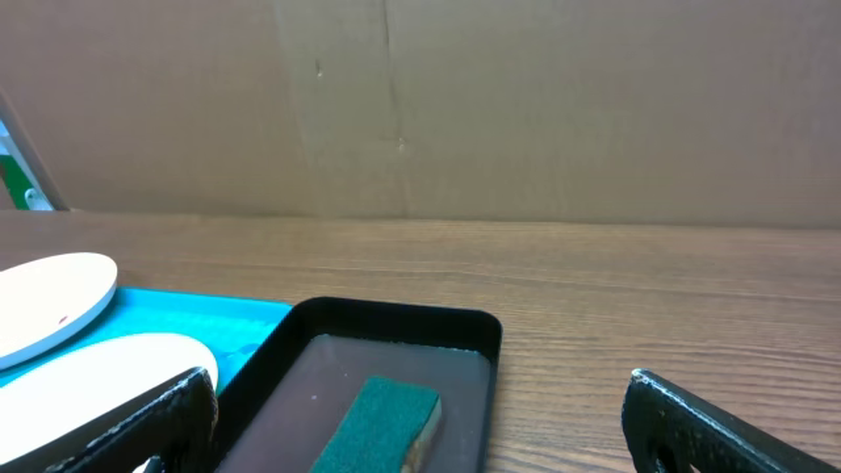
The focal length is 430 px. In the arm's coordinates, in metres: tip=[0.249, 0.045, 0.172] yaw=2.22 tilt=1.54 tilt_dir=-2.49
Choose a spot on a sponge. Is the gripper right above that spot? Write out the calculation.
Sponge: pixel (377, 444)
Going straight down, the gripper lands: below the image
Gap right in the image ≈ -0.036 m
Gap up in the image ≈ 0.110 m
Image right, in the arm's axes = (cos(yaw), sin(yaw)) = (cos(2.22), sin(2.22)) = (-0.605, 0.797)
Image up, in the arm's axes = (-sin(yaw), cos(yaw)) = (-0.797, -0.605)
Move = gap right · image right + gap up · image up = -0.036 · (-0.605, 0.797) + 0.110 · (-0.797, -0.605) = (-0.066, -0.095) m
Target = tip + move = (0.249, 0.045) + (-0.066, -0.095) = (0.183, -0.050) m
Length of the move = √((-0.066)² + (-0.095)²) = 0.116 m
Lined up (within 0.02 m)? 0.116 ≥ 0.02, so no
